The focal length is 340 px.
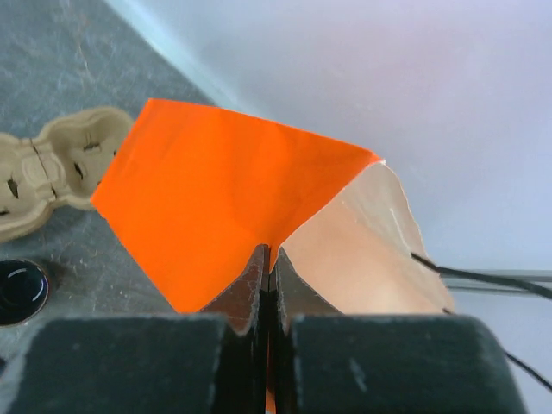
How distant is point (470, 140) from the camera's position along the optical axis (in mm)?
372

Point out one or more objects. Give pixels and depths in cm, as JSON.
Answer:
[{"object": "pulp cup carrier", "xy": [52, 168], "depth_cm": 34.5}]

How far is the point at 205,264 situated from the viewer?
17.3 centimetres

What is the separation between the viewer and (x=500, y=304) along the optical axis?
1.680 feet

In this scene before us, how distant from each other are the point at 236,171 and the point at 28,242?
341mm

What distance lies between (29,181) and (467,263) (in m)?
0.618

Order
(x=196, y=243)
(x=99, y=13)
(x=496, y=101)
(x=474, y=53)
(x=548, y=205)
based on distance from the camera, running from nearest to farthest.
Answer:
(x=196, y=243) → (x=474, y=53) → (x=496, y=101) → (x=548, y=205) → (x=99, y=13)

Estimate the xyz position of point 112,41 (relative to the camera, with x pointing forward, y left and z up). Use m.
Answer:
(0.461, 0.223, 0.229)

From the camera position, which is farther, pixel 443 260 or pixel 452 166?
pixel 443 260

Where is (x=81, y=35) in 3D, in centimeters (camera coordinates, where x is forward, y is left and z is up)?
(44.3, 25.6, 22.8)

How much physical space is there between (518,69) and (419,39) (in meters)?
0.089

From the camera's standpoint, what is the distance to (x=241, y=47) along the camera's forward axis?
17.35 inches

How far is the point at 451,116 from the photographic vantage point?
14.25 inches

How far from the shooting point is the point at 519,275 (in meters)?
0.500

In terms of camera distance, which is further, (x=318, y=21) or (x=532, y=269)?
(x=532, y=269)

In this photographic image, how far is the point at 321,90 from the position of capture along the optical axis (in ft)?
1.408

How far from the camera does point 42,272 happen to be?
0.320 meters

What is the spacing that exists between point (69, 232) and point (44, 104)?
0.528ft
